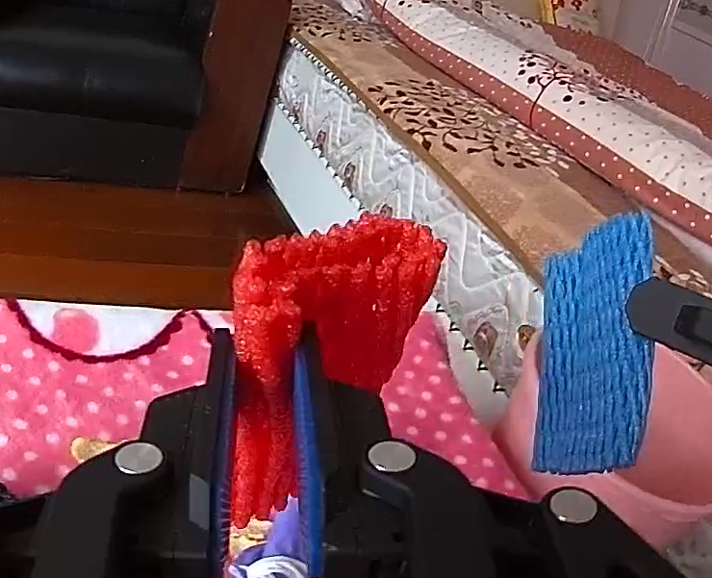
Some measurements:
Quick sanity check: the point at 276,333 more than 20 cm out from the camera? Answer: no
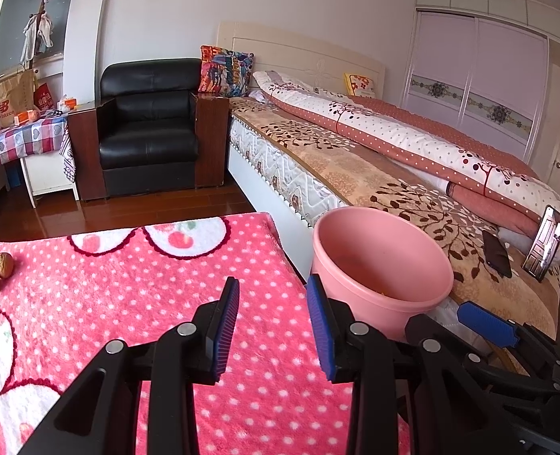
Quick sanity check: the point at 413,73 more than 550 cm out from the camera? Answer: no
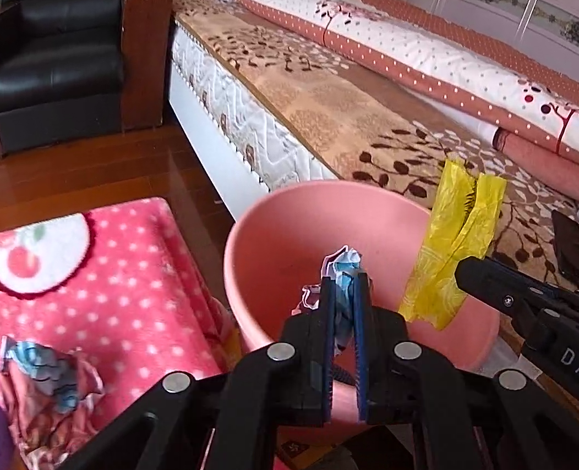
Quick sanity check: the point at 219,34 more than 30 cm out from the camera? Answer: yes
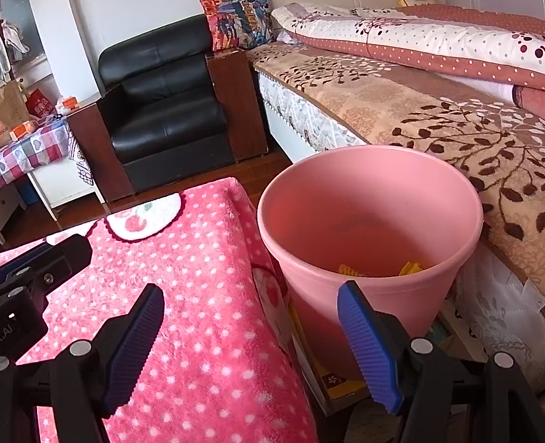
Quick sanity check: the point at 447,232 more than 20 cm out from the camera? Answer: yes
